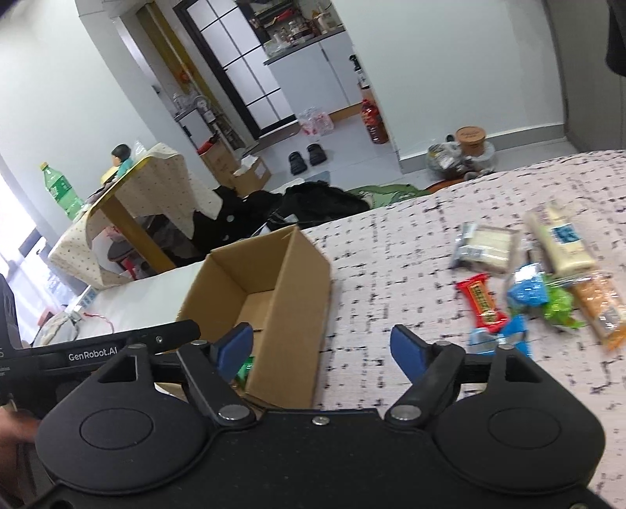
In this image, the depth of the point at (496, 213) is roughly 32.9 cm.
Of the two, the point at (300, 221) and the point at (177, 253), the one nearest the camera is the point at (300, 221).
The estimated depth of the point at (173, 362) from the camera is 8.1 cm.
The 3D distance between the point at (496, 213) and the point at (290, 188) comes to 95.0 cm.
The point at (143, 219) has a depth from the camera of 127.4 cm.
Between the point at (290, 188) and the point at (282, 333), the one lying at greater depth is the point at (290, 188).
